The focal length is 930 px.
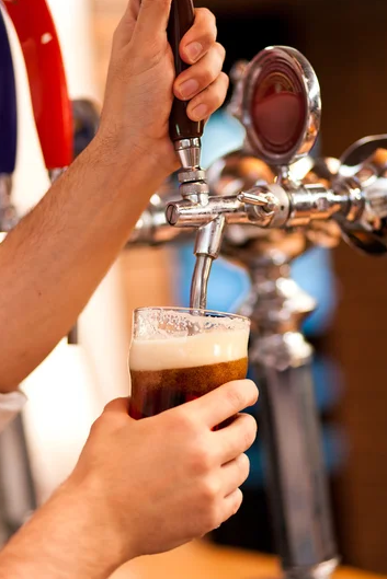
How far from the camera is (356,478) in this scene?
4091 mm

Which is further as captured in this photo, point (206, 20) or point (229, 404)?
point (206, 20)

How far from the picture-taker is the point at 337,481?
13.7ft

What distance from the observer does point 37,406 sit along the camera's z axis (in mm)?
1175

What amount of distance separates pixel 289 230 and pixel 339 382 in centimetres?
343

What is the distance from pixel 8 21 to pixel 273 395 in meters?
1.05

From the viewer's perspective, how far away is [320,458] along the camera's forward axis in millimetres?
923

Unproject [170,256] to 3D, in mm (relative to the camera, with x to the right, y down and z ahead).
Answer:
(-74, -106, 2991)

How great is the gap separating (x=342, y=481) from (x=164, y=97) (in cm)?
360

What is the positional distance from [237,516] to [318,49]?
2.23 m

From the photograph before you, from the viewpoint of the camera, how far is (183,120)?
2.46ft

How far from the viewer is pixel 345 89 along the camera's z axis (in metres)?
4.17

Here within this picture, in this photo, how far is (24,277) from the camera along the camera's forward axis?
90 cm

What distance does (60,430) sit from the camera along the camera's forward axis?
1.18 m

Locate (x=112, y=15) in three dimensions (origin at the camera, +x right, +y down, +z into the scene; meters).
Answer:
(-0.22, -0.75, 2.57)

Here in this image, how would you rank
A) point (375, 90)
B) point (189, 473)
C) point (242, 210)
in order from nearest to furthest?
point (189, 473) → point (242, 210) → point (375, 90)

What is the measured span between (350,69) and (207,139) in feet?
2.36

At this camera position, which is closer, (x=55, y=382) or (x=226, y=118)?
(x=55, y=382)

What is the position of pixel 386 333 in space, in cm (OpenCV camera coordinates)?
(84, 19, 407)

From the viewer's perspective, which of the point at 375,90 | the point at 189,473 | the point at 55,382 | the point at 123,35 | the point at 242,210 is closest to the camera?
the point at 189,473

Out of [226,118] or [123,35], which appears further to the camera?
[226,118]

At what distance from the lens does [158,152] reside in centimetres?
84

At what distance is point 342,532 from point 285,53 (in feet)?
12.1
